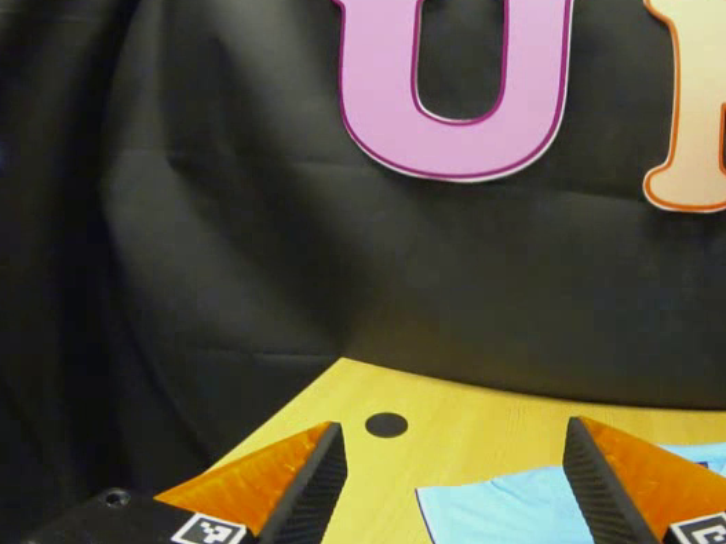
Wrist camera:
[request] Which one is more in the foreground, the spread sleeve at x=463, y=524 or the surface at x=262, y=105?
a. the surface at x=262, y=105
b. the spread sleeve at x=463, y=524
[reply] b. the spread sleeve at x=463, y=524
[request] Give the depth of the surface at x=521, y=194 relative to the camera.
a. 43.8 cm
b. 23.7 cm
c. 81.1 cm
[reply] a. 43.8 cm
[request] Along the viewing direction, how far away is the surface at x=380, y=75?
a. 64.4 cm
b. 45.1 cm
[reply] b. 45.1 cm
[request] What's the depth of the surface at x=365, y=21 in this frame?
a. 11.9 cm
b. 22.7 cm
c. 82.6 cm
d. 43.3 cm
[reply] d. 43.3 cm
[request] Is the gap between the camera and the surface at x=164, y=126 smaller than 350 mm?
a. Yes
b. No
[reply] b. No
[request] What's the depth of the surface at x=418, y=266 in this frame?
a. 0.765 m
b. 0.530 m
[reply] b. 0.530 m
